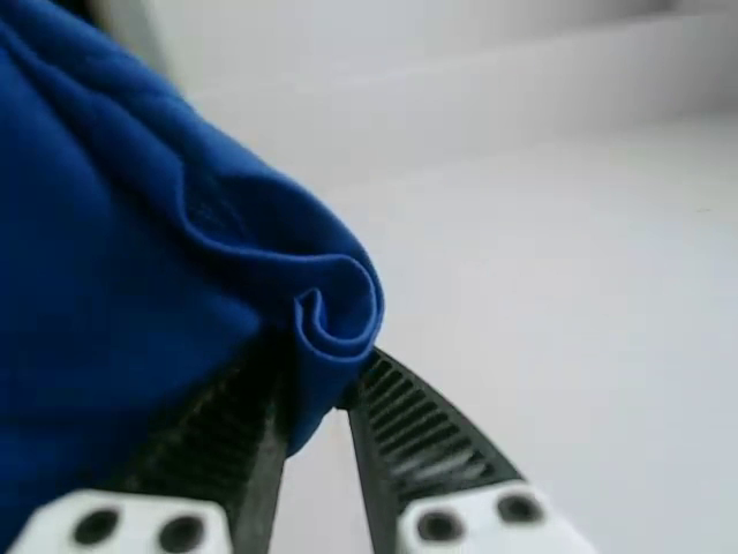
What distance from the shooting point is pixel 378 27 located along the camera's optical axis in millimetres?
1100

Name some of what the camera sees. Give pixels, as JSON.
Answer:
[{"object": "blue shirt", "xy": [140, 266]}]

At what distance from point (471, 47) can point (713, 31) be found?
18.98 inches

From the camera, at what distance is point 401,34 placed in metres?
1.10

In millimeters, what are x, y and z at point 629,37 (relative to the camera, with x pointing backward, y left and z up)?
(-1058, -535, 471)

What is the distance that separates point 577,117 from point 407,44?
401mm

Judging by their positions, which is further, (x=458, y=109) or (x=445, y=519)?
(x=458, y=109)

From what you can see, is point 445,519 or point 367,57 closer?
point 445,519

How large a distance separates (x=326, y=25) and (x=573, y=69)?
522 millimetres

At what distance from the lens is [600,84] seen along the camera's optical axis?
111.0 centimetres

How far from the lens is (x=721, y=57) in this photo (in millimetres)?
1082

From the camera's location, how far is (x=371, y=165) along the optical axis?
1223 mm

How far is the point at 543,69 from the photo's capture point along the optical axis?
1094mm

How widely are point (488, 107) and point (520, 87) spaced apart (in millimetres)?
76

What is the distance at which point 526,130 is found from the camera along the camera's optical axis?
116.5 cm

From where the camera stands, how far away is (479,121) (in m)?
1.16

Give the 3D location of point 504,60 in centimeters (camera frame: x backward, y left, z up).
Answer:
(-108.6, -29.2, 43.6)
